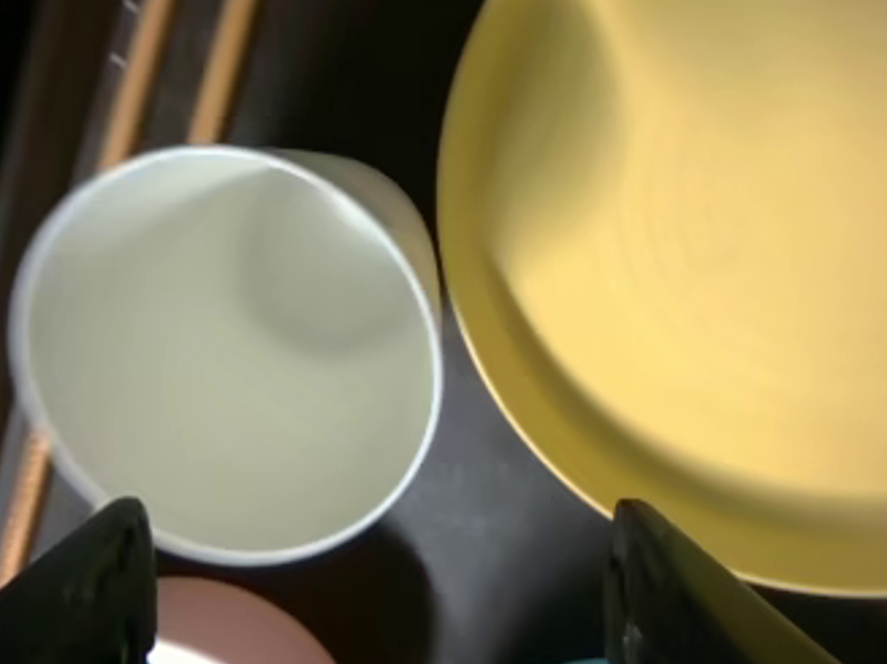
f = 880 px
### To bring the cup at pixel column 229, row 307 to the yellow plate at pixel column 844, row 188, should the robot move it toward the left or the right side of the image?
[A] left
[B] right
[B] right

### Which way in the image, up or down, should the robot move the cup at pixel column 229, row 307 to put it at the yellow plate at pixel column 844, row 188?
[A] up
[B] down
[A] up

